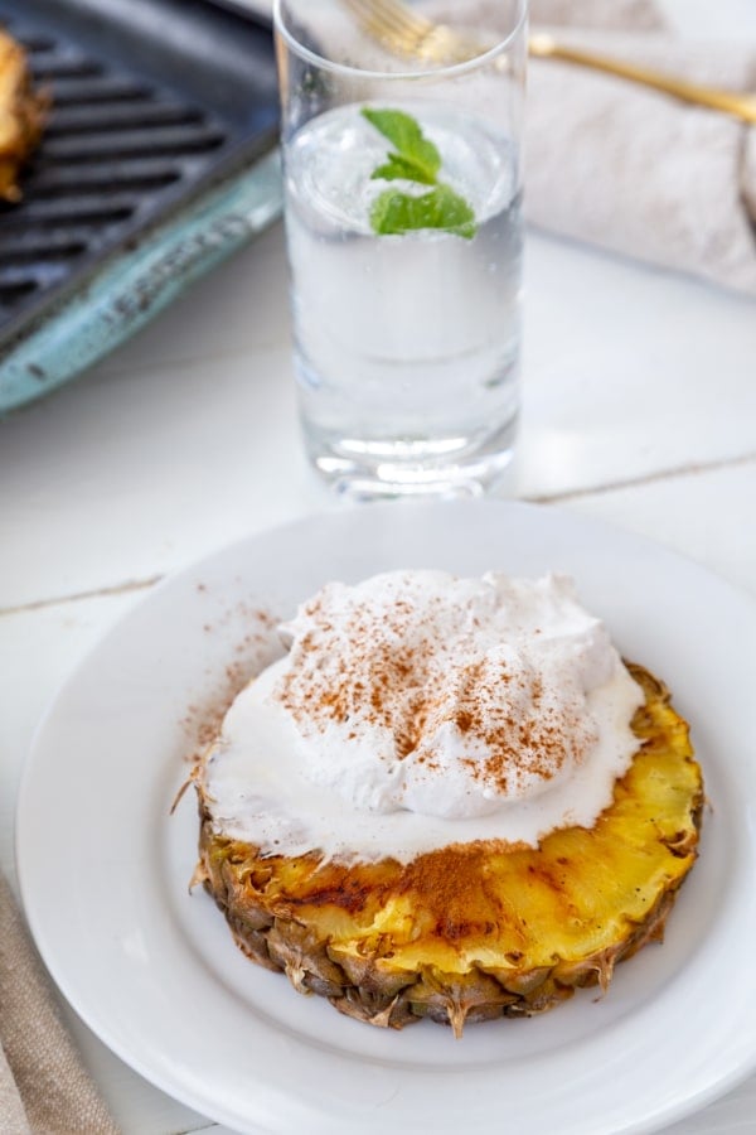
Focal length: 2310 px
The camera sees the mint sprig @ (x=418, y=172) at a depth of 616 mm.
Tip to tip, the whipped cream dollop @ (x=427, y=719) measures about 103 mm.
